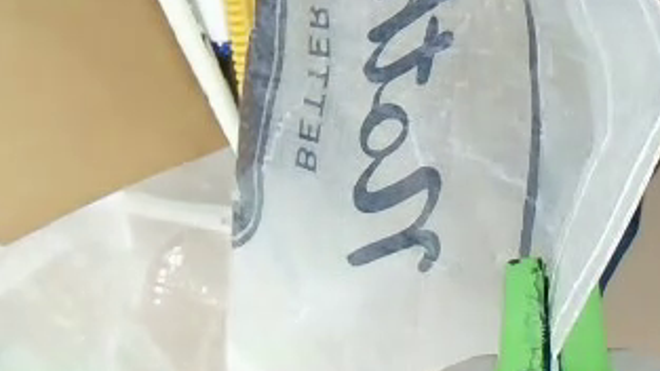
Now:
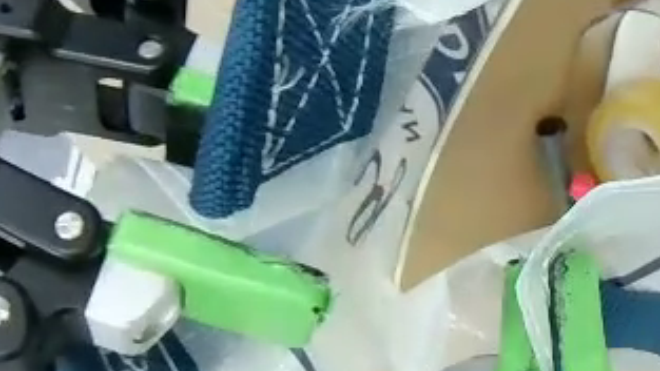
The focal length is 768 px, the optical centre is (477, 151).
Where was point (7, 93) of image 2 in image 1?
out of view
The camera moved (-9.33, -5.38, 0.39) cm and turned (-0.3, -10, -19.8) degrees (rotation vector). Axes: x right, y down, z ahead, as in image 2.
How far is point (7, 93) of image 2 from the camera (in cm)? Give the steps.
Match in image 1: out of view, so can't triangulate
Estimated depth ~ 14.2 cm
